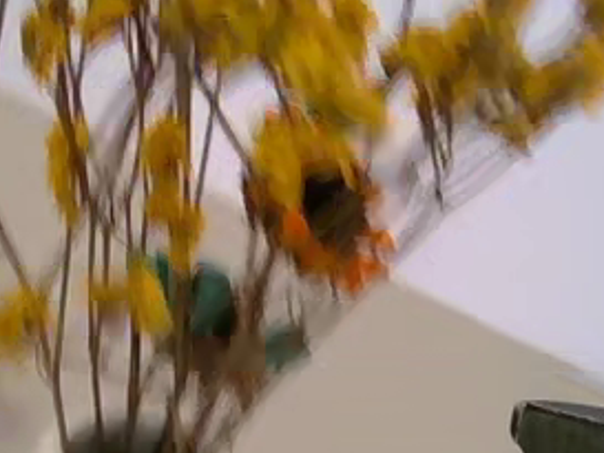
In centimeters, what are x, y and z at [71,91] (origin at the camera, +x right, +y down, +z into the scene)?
(-3.7, -2.2, 14.1)

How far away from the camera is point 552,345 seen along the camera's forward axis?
65.3 cm

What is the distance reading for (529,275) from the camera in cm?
64.7

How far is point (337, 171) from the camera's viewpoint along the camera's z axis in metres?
0.147

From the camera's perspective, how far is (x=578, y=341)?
64.6 centimetres

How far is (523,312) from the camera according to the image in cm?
65.5

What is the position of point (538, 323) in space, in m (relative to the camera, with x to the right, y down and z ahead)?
(0.168, 0.071, 0.653)

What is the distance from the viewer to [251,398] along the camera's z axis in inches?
6.90

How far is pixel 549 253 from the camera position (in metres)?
0.638

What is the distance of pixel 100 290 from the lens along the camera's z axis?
6.25 inches

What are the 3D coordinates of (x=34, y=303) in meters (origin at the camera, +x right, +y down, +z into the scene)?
(-0.053, 0.015, 0.170)

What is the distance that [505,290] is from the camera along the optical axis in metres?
0.656
